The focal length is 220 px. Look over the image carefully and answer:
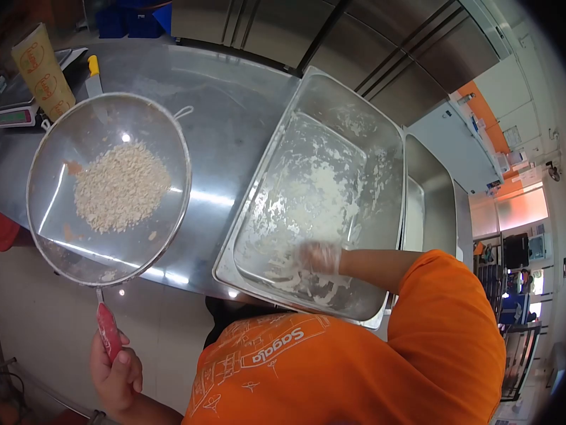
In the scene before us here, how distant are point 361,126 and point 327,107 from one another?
0.368 feet

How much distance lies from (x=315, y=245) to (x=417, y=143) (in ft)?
1.857

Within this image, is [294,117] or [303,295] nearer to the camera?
[303,295]

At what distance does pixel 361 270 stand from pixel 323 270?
74 mm

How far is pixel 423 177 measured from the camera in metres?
0.673

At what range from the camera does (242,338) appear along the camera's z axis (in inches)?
11.97

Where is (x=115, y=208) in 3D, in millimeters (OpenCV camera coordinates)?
(-204, -7, 208)

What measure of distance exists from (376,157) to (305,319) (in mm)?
513

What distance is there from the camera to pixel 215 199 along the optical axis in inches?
17.33

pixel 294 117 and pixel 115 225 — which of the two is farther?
pixel 294 117

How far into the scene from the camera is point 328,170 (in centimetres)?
57.3

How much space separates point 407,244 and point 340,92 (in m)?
0.559

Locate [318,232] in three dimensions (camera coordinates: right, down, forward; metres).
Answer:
(0.085, 0.047, 0.510)

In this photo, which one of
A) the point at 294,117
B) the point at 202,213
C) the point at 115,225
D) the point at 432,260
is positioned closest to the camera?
the point at 115,225

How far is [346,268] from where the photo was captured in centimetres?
38.1

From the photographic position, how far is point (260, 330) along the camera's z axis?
298 mm

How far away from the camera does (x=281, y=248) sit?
1.542 ft

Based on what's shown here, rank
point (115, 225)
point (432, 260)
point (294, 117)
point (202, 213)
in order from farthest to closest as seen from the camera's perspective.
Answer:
1. point (294, 117)
2. point (202, 213)
3. point (432, 260)
4. point (115, 225)

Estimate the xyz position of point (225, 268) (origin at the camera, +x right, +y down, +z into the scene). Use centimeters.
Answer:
(-7.5, 7.4, 27.4)

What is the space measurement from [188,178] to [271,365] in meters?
0.234

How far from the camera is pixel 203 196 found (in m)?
0.434

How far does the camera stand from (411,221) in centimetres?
71.0

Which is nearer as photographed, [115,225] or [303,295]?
[115,225]
